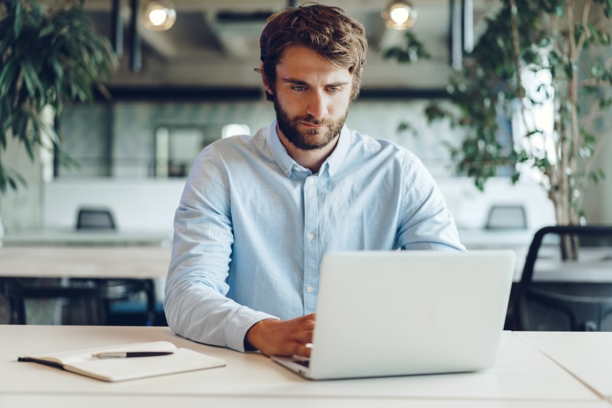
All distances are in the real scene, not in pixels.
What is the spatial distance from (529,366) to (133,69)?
13.4 ft

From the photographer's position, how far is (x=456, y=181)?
28.5 ft

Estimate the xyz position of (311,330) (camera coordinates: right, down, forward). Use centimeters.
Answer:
(1, 20, 107)

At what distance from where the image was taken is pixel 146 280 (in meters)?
2.53

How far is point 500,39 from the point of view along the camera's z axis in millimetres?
3439

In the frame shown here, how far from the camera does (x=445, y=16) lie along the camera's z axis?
990 centimetres

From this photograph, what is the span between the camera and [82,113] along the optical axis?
13.2 meters

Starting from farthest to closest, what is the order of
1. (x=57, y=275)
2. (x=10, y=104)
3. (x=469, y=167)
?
(x=469, y=167)
(x=10, y=104)
(x=57, y=275)

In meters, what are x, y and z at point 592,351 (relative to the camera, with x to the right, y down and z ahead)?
(0.52, 0.27, 1.22)

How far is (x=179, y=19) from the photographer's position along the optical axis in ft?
33.5

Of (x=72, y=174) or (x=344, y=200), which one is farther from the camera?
(x=72, y=174)

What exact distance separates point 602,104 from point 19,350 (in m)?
3.07

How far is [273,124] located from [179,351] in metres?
0.77

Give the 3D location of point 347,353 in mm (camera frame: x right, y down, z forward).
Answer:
(59, 210, 942)

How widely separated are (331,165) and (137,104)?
479 inches

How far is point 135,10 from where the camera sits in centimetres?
449

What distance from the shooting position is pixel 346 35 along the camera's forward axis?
1.58 meters

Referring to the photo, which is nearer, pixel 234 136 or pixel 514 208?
pixel 234 136

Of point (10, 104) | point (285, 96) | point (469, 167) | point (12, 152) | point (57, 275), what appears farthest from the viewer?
point (12, 152)

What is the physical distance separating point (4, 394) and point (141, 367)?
0.19 meters

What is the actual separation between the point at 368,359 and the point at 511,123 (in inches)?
134

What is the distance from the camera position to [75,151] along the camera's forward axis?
13273 mm

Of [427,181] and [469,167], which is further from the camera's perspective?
[469,167]
